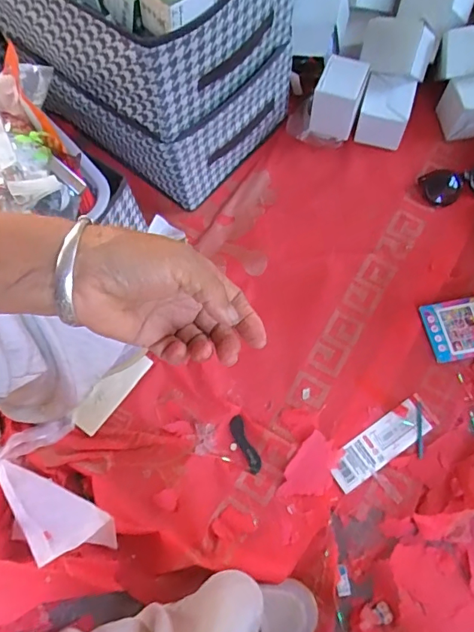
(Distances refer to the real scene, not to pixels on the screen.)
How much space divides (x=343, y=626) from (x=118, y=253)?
571mm

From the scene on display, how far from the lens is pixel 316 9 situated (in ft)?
2.533

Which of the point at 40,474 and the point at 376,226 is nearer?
the point at 40,474

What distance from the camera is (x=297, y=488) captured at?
627 mm

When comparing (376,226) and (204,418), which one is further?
(376,226)

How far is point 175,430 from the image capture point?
65.7 centimetres

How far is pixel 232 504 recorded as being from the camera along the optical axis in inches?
24.72

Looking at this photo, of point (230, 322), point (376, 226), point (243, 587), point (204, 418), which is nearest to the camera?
point (230, 322)

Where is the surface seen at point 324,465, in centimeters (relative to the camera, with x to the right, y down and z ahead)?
(12.1, 20.8, 63.5)

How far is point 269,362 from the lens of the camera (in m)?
0.704

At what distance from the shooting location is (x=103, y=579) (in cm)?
58.8

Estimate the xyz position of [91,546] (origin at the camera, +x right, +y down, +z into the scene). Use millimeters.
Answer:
(-188, 299, 591)

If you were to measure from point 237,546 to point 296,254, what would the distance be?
44.3cm

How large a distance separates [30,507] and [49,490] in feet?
0.094

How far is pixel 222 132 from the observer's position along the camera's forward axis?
0.703 m

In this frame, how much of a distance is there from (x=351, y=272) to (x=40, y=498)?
1.838 ft

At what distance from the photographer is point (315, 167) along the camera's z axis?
0.810 meters

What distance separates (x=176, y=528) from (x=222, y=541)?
0.066 metres

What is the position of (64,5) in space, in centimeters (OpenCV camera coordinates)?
(-19.8, -35.8, 52.5)

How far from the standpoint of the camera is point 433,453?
63.8cm

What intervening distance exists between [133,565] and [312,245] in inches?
21.29

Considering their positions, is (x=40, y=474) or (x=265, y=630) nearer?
(x=265, y=630)

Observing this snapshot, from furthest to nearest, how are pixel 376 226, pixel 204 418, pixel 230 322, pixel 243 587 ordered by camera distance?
pixel 376 226, pixel 204 418, pixel 243 587, pixel 230 322
